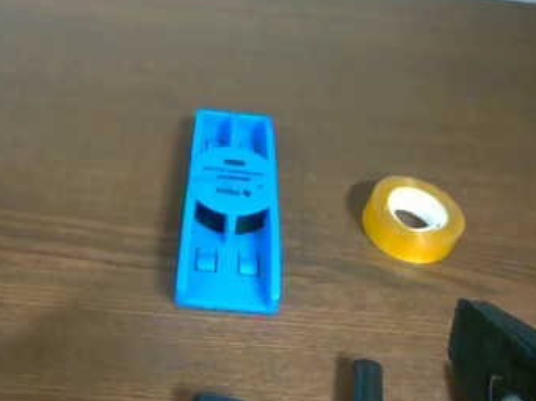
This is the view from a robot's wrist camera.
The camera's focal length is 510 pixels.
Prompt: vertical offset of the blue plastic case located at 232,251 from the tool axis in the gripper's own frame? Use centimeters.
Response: Down by 10.0 centimeters.

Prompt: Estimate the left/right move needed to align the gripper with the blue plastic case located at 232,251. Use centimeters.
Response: Right by 1.0 centimeters.

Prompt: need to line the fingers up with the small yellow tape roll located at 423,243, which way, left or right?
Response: Right.

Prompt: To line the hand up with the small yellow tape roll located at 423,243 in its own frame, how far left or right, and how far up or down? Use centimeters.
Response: Right by 12.0 centimeters, down by 10.3 centimeters.

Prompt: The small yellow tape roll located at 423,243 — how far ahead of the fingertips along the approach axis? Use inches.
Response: Approx. 6.6 inches.

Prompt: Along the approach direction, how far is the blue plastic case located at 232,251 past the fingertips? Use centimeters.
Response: Approx. 15.6 centimeters.

